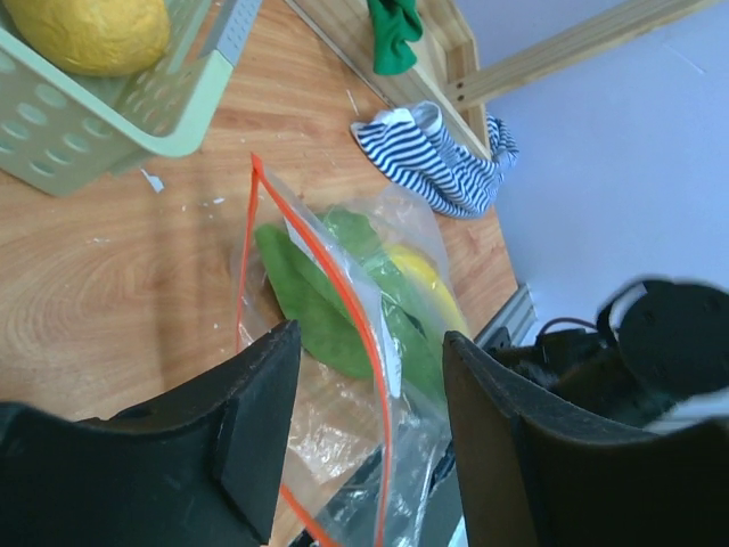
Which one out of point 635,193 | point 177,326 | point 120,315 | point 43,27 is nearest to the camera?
point 43,27

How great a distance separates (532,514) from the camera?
2.54 inches

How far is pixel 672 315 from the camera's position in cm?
21.4

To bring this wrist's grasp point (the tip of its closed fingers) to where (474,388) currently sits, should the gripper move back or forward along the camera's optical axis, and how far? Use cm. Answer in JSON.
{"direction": "back", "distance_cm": 5.2}

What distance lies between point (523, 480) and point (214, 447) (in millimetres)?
47

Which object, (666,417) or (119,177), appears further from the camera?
(666,417)

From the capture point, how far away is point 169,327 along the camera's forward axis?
232 millimetres

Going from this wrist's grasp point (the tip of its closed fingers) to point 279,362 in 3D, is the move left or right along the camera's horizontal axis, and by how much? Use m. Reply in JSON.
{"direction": "left", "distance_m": 0.023}

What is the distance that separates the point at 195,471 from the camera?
0.062 m

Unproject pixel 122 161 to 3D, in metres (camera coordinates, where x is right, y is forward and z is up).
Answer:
(-0.093, 0.164, 0.043)

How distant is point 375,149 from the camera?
438 mm

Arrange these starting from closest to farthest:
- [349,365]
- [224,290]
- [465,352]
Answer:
[465,352] → [224,290] → [349,365]

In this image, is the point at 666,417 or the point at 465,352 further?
the point at 666,417

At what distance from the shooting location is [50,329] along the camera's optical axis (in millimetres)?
187

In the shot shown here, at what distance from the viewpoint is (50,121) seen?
0.149 m

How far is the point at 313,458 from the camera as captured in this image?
0.973 ft

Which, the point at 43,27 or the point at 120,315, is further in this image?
the point at 120,315

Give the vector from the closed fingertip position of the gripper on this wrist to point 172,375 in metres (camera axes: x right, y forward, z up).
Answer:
(-0.102, 0.078, -0.032)

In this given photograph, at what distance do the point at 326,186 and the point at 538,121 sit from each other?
1.795ft

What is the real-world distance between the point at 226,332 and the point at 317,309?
55 millimetres

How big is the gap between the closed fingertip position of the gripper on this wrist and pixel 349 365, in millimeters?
170

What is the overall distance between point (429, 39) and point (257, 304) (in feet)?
1.799

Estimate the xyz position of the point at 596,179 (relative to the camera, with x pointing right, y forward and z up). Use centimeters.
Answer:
(38.0, 74.6, 16.6)

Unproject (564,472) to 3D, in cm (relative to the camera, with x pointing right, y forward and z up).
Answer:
(2.3, 5.3, -2.3)

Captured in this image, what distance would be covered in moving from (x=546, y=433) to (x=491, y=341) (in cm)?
57.0

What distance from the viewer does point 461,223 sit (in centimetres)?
62.0

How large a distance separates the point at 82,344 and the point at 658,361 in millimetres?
270
